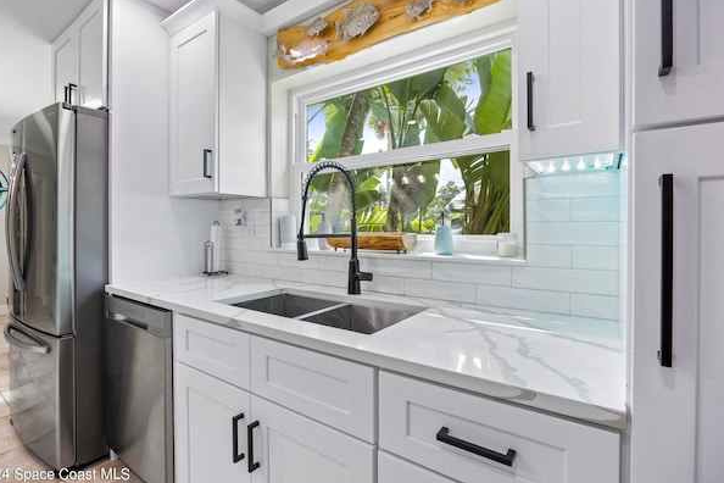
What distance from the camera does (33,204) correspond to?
1828 millimetres

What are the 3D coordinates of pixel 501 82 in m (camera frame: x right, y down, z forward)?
(0.62, -0.71, 1.61)

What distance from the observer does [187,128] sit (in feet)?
6.71

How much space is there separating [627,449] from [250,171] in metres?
1.99

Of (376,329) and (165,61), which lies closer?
(376,329)

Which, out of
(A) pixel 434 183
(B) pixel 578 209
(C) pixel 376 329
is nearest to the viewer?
(B) pixel 578 209

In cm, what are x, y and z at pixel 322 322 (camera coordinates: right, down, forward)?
(-17, 34, 152)

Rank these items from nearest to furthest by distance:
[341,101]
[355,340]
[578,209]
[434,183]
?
1. [355,340]
2. [578,209]
3. [434,183]
4. [341,101]

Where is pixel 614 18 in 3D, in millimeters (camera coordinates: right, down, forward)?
(632, -557, 910)

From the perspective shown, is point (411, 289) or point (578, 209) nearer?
point (578, 209)

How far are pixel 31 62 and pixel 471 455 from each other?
390cm

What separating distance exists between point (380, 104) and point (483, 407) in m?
1.67

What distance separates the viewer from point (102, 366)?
1876 mm

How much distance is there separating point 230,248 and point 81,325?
89cm

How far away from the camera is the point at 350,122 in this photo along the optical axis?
2119 mm

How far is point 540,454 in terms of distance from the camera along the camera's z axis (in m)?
0.72

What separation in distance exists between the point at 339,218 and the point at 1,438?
2.37 m

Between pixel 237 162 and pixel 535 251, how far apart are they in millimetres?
1578

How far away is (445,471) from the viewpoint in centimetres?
82

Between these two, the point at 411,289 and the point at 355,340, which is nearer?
the point at 355,340

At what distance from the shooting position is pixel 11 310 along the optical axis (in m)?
2.10

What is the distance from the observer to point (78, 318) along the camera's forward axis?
5.86ft

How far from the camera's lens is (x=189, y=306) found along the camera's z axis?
1407 millimetres
